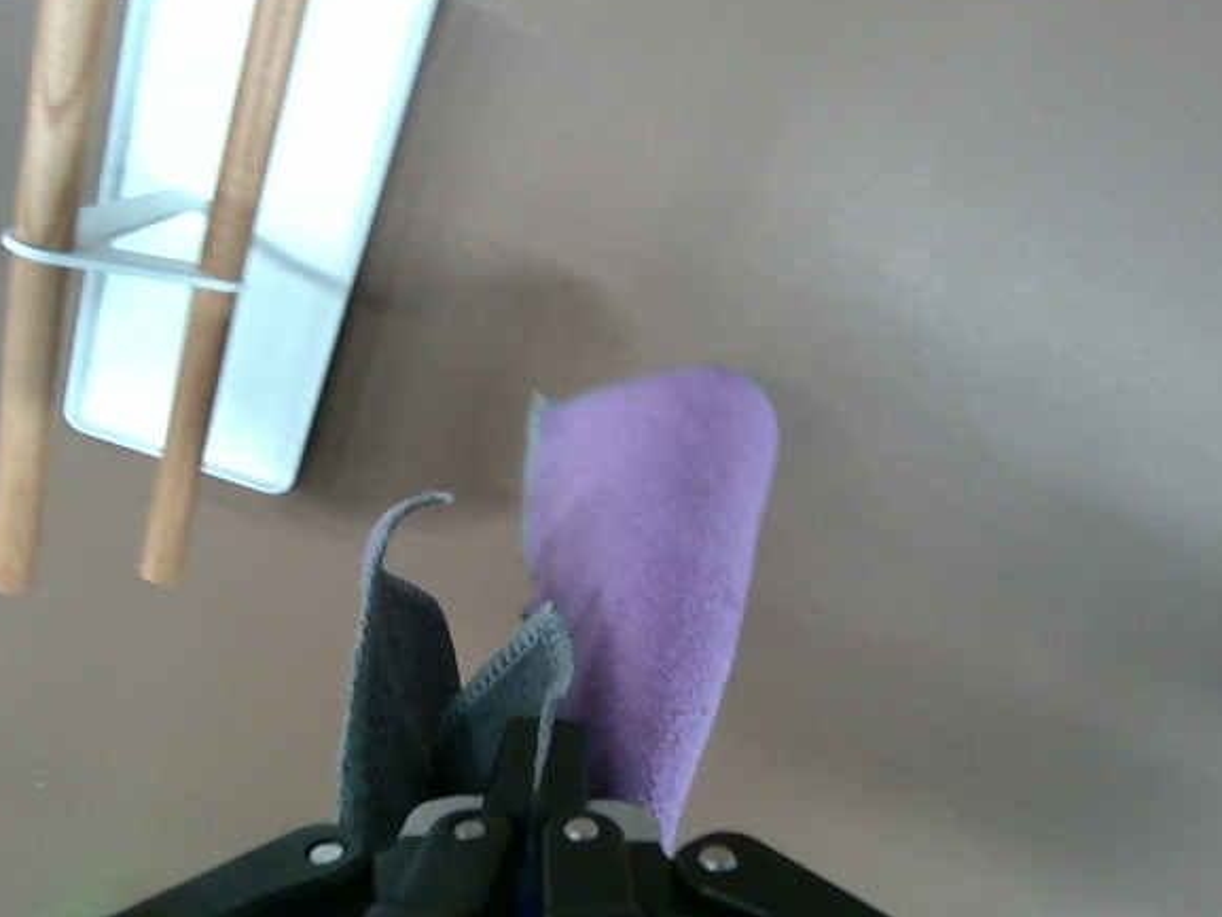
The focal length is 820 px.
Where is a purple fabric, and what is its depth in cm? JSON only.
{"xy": [649, 473], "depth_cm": 20.8}
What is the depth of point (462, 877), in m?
0.107
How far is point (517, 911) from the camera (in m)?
0.119
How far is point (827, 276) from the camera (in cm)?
37.4
